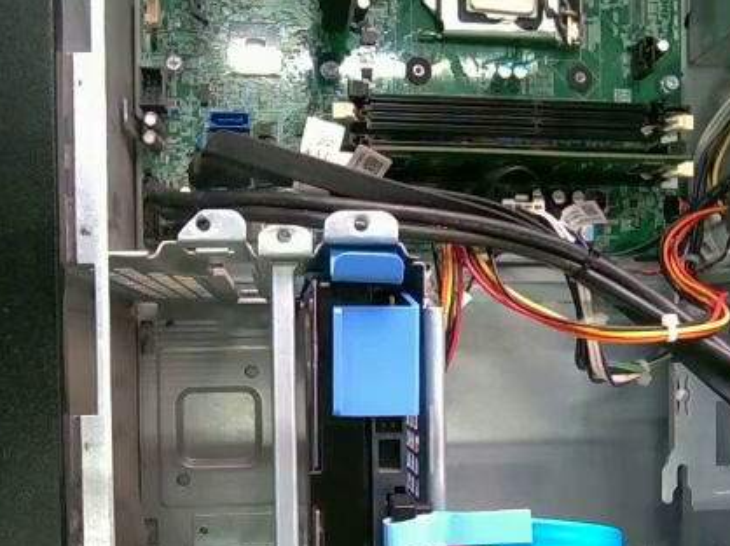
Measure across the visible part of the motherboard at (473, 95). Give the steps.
Physical span ≈ 24.5 cm
Edge pixels: (138, 95), (680, 95)
Span in the image = 680 − 138 = 542 px
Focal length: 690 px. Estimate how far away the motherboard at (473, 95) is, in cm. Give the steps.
Distance from the camera = focal length × physical span ÷ span in the image = 690 × 24.5 ÷ 542 = 31.2 cm
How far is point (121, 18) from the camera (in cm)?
27.1
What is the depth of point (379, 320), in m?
0.165
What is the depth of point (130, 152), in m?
0.280
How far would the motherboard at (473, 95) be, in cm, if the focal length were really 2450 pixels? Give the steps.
Distance from the camera = focal length × physical span ÷ span in the image = 2450 × 24.5 ÷ 542 = 110.7 cm
